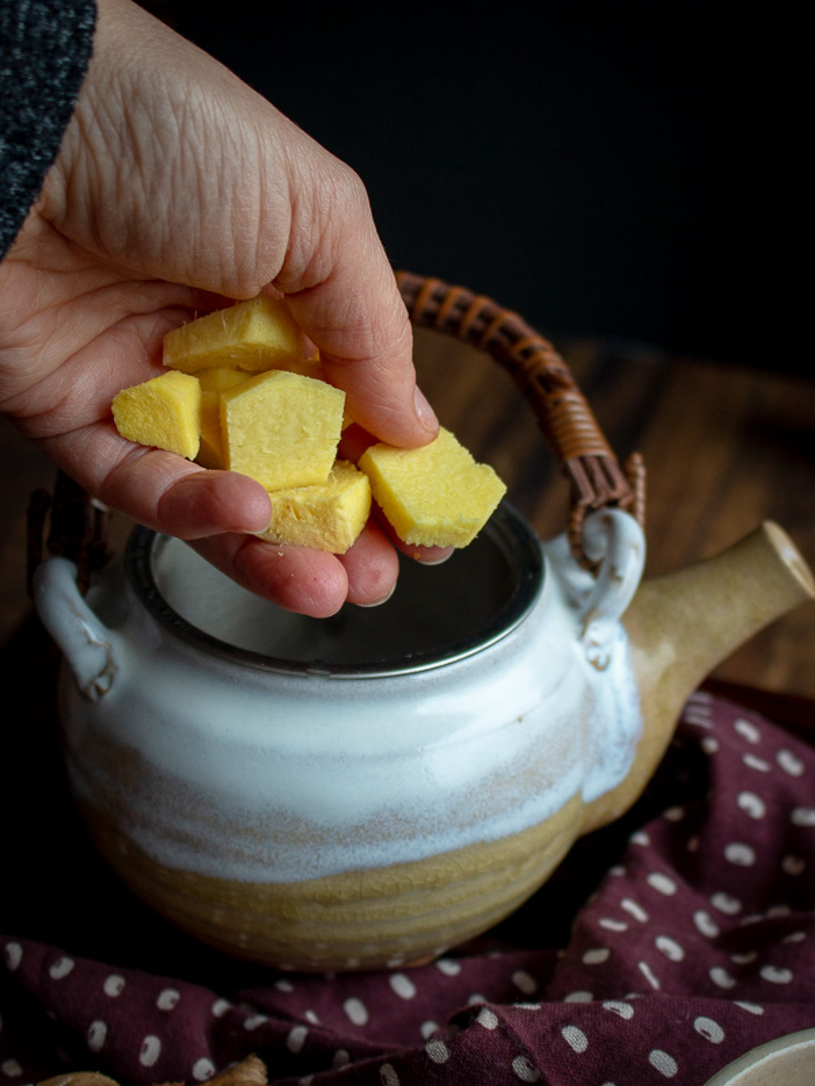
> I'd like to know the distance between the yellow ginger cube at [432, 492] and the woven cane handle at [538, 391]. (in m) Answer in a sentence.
A string stretched from the yellow ginger cube at [432, 492] to the woven cane handle at [538, 391] would measure 0.060 meters.
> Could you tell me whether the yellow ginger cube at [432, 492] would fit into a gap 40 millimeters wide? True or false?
true
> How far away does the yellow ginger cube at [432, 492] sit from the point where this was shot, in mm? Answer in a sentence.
Relative to the camera, the yellow ginger cube at [432, 492] sits at a depth of 344 millimeters.
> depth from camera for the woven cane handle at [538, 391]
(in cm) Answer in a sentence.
The estimated depth of the woven cane handle at [538, 391] from the camera is 39.2 centimeters.
